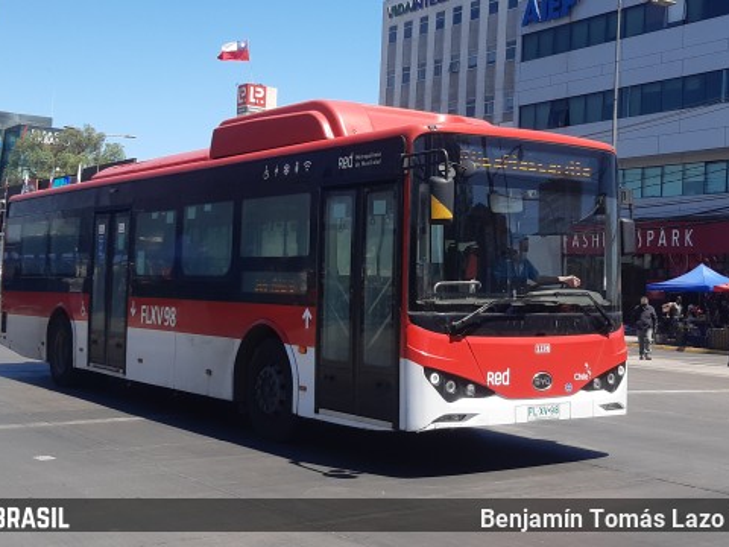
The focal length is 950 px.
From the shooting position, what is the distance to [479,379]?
9.00m

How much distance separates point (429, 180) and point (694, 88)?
38257mm

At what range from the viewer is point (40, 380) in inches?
662

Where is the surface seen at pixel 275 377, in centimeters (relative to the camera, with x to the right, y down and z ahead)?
(-99, 116, 1060)

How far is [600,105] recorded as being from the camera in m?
48.1

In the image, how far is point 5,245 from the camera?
18.1 m

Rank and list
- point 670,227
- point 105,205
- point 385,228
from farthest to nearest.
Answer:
1. point 670,227
2. point 105,205
3. point 385,228

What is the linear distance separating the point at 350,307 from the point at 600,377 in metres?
2.70

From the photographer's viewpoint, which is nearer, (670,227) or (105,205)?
(105,205)

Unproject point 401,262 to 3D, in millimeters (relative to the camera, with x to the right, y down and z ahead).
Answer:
(348, -107, 8944)

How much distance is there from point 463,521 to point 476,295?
2398 mm

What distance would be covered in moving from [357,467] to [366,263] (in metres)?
2.05

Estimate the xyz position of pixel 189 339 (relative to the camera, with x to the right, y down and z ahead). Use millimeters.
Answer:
(-2257, 850, 12167)

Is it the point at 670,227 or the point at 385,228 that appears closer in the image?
the point at 385,228

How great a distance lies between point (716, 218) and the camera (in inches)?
1622

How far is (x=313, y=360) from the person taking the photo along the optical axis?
9940 mm

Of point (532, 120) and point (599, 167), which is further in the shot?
point (532, 120)

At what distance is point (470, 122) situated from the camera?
33.2 feet

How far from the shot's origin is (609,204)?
1018 cm

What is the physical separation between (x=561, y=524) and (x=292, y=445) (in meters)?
3.95

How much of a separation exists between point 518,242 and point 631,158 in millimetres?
39219

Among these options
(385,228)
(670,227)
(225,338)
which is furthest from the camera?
(670,227)

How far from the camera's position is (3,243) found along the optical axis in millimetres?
18286
